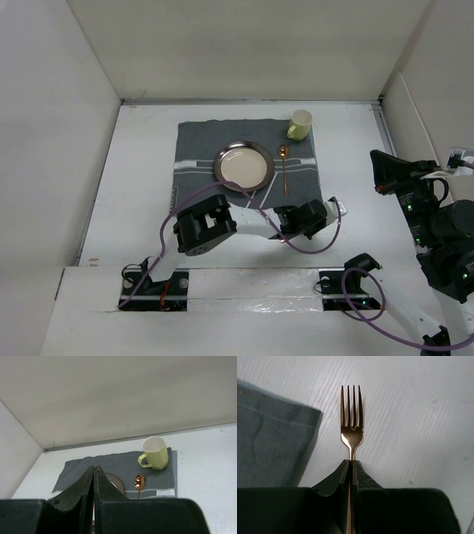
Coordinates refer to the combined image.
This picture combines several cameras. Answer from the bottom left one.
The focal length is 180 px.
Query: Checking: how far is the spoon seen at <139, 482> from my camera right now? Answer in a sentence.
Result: The estimated depth of the spoon seen at <139, 482> from the camera is 63.6 cm.
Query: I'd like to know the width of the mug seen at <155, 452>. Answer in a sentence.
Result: In reality, the mug seen at <155, 452> is 9.3 cm wide.
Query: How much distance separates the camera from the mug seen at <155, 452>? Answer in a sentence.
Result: The distance between the lens and the mug seen at <155, 452> is 58.8 cm.
